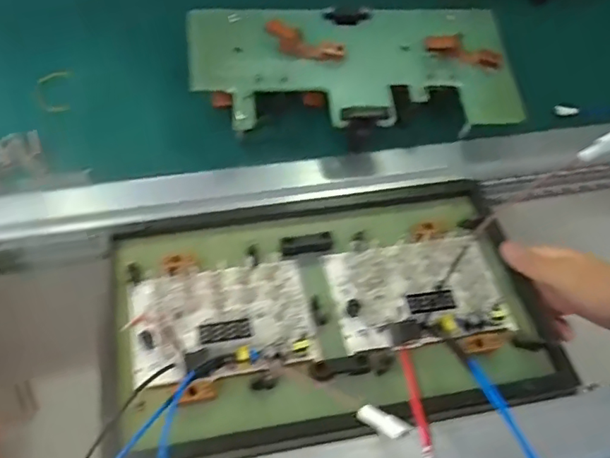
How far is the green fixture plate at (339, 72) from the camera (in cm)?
48.7
